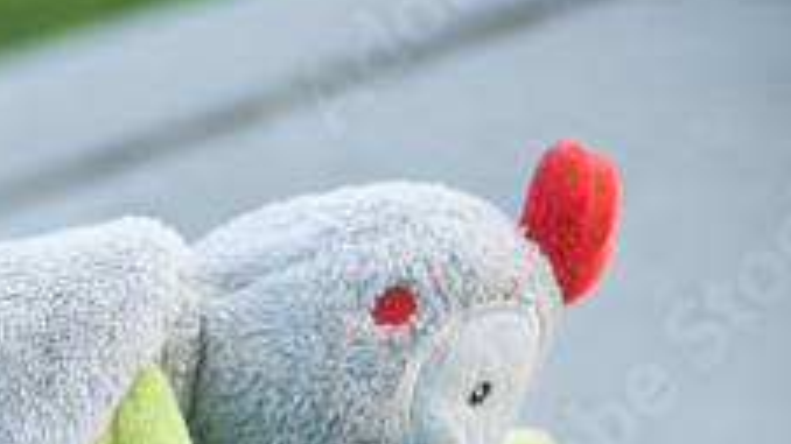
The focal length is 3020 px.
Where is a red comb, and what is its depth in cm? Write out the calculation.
Pixel: (572, 215)
Edges: (568, 138), (575, 298)
Span in the image = √((575 − 568)² + (298 − 138)²) = 160 px
Real span ≈ 3.4 cm
Depth = focal length × real span ÷ span in the image = 3020 × 3.4 ÷ 160 = 64.2 cm
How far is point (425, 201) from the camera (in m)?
0.636
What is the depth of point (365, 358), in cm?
62.9
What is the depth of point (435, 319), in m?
0.628
